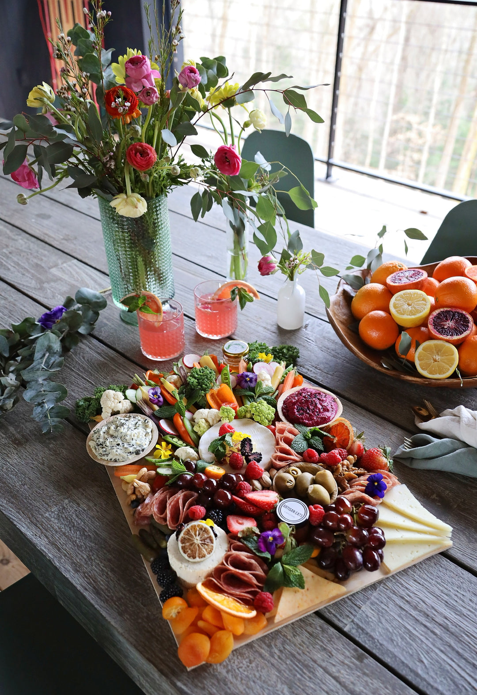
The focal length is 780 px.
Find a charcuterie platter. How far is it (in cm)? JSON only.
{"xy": [254, 498], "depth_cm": 98.7}
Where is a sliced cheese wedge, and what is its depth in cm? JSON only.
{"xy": [307, 595], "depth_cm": 92.8}
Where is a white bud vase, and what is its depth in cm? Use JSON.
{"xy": [290, 305], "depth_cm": 133.8}
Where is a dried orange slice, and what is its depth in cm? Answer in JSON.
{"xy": [225, 602], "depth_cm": 89.9}
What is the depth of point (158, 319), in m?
1.24
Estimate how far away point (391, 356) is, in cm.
123.8
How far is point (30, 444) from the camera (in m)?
1.14
